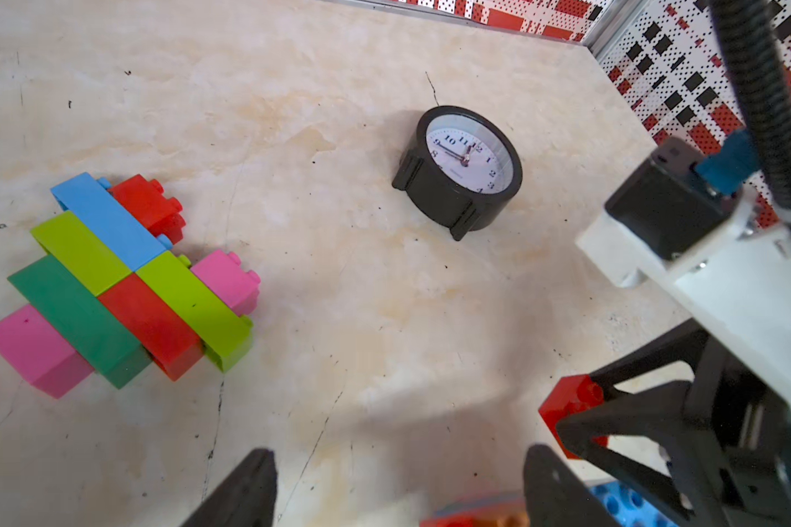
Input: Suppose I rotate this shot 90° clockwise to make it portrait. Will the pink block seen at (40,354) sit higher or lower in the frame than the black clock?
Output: Higher
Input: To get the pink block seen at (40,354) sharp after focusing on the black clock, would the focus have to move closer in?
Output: Yes
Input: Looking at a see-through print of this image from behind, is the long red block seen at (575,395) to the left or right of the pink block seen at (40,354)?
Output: Left
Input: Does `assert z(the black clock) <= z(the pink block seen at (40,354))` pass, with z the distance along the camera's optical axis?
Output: No
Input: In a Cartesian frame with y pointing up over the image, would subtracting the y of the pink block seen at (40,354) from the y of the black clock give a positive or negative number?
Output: Positive
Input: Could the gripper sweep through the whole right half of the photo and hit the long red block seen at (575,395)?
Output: Yes
